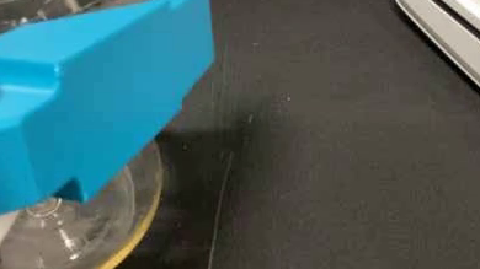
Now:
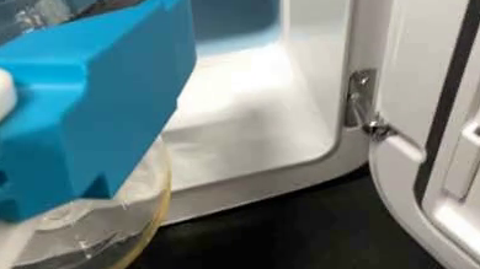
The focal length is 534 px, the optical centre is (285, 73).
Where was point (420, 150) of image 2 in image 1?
out of view
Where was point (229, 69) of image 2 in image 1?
out of view
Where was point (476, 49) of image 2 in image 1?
out of view
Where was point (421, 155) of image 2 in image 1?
out of view
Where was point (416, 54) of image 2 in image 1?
out of view
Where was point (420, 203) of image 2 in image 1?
out of view
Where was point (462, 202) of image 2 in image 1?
out of view
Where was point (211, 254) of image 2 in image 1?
out of view
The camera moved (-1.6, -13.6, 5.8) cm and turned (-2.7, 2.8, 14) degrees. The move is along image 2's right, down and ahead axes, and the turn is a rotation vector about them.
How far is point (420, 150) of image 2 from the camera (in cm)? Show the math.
Same point in image 1: out of view, so can't triangulate
Depth by eye: about 21.6 cm
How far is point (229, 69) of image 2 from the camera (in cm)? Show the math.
Same point in image 1: out of view, so can't triangulate
Depth by eye: about 28.7 cm
